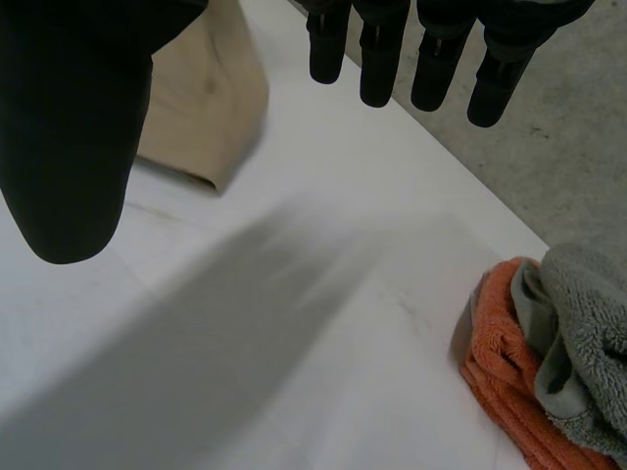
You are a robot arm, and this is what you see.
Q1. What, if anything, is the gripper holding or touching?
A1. The gripper doesn't appear to be holding or touching anything.

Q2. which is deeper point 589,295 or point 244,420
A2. point 589,295

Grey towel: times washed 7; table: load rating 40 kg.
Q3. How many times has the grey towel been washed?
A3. 7 times

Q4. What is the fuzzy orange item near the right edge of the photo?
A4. A folded towel

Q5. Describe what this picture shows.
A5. Black robotic fingers reach over a white tabletop with a tan item at the upper left and folded orange and grey towels at the right, beside a grey floor.

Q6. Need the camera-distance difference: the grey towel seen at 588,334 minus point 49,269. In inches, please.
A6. 2.0 inches

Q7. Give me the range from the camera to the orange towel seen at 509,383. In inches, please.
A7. 11.2 inches

